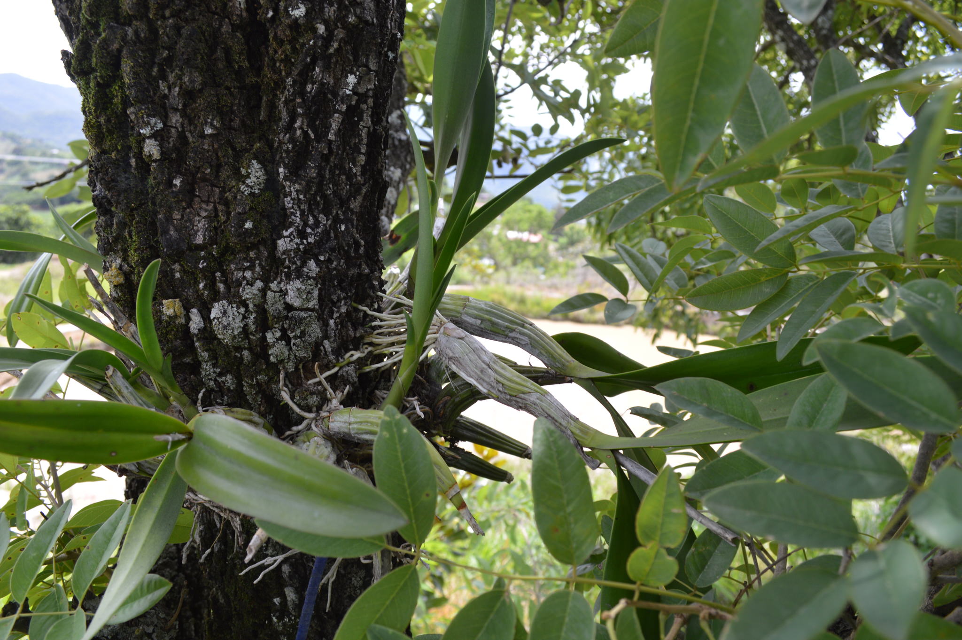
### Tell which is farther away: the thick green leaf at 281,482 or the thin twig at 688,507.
The thin twig.

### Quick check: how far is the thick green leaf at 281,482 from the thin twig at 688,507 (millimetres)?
313 millimeters.

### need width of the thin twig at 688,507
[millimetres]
6 millimeters.

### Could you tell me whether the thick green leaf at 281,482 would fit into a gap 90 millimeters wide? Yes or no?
Yes.

